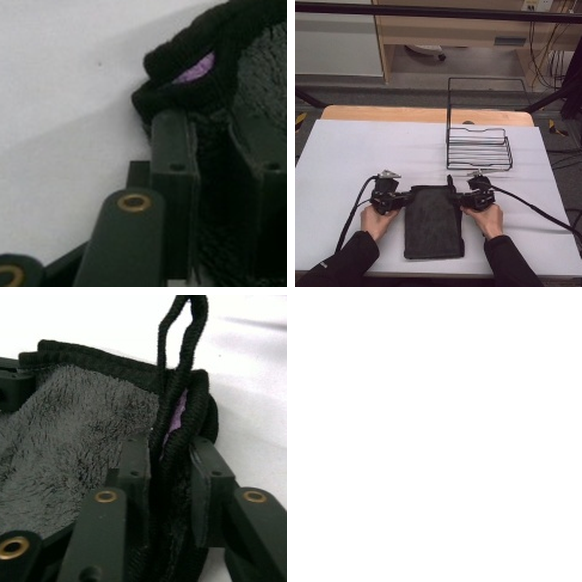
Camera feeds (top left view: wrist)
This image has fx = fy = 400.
Is pixel 176,55 nearer the camera than pixel 256,260 is? (yes/no)

no

Would you say pixel 149,245 or pixel 119,121 is farther from the camera? Answer in a sentence.

It's pixel 119,121.

Distance of pixel 70,192 from the lens? Tell me briefly.

Approximately 10.5 centimeters.

hey which is further back, pixel 240,243 or pixel 134,103
Tell me briefly.

Farther: pixel 134,103

